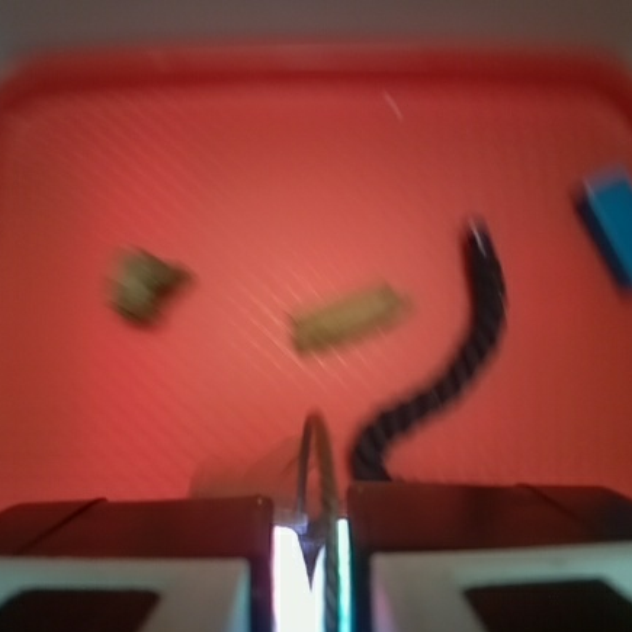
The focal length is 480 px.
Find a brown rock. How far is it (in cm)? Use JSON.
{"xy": [144, 284], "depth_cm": 24.3}
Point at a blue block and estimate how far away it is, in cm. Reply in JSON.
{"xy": [624, 234], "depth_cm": 25.6}
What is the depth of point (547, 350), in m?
0.27
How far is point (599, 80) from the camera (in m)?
0.26
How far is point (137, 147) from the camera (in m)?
0.26
